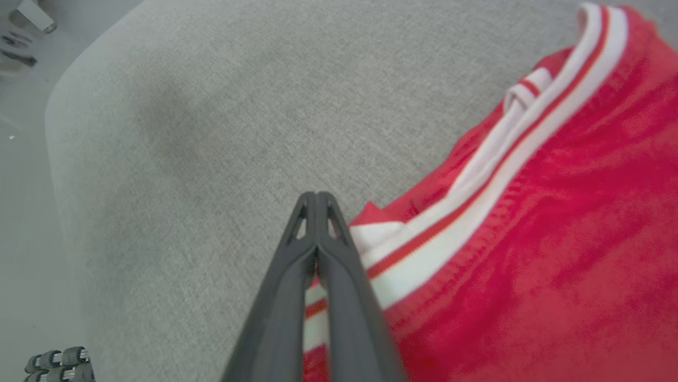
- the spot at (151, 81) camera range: 0.217 meters
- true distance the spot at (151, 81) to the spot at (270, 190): 0.155 meters
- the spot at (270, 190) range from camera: 0.149 meters
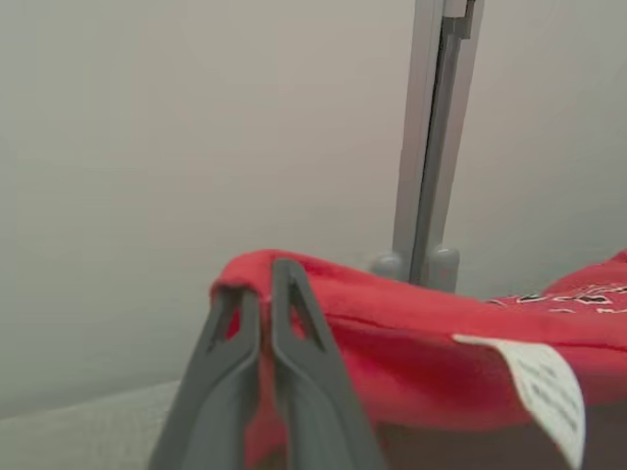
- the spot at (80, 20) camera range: 0.382 meters
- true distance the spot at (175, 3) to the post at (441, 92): 0.257 meters
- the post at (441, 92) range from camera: 0.491 meters
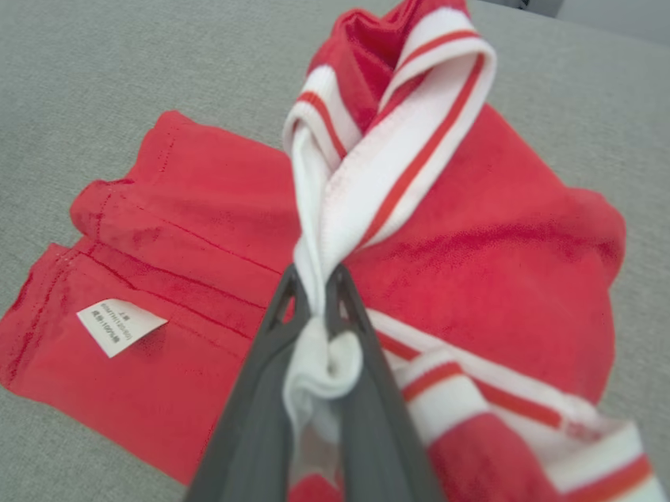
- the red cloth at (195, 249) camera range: 0.192 meters
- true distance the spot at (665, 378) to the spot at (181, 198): 0.247 meters
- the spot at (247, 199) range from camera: 0.198 meters
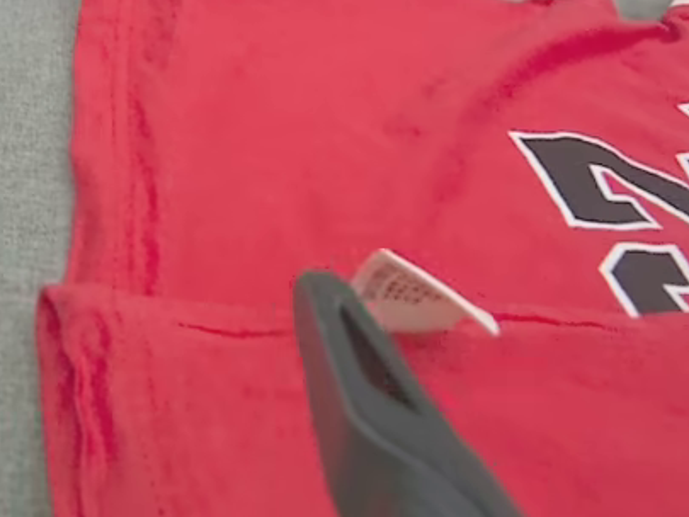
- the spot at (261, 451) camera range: 0.160 meters
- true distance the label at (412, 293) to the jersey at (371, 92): 0.101 meters
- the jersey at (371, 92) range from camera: 0.262 meters
